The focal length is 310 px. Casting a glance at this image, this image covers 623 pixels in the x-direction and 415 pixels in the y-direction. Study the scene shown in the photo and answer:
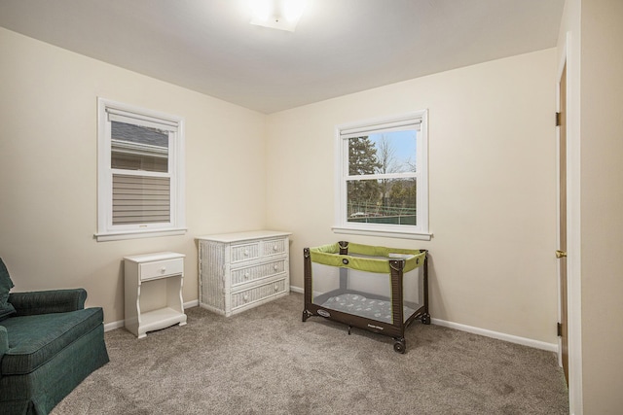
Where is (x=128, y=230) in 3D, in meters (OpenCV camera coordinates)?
(-1.83, 0.23, 3.05)

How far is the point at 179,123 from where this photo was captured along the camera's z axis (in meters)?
3.46

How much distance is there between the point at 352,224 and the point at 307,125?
4.78 ft

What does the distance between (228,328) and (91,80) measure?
104 inches

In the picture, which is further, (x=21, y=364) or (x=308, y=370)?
(x=308, y=370)

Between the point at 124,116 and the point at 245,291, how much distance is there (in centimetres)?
220

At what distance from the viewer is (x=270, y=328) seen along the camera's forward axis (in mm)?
2949

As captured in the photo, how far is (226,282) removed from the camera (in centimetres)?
328

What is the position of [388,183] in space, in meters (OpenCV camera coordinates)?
(0.89, -0.28, 3.50)

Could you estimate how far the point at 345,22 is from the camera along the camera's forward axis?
219 centimetres

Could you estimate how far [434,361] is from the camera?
7.68 ft

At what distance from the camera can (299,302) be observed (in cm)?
371

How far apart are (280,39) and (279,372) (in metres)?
2.53

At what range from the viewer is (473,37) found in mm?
2377

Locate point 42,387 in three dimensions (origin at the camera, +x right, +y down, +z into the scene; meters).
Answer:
(-1.50, 1.00, 1.70)

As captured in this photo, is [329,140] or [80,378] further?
[329,140]

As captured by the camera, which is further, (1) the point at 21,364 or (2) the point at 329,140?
(2) the point at 329,140

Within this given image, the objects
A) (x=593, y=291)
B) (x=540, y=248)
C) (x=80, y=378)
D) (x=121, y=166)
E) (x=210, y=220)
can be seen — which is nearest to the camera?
(x=593, y=291)

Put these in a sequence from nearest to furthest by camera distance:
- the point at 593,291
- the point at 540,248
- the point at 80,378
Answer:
the point at 593,291
the point at 80,378
the point at 540,248

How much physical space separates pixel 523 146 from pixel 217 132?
327cm

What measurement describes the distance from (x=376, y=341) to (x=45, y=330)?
2.37m

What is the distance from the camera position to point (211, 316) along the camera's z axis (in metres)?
3.29

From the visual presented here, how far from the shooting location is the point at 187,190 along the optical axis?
3.54 m
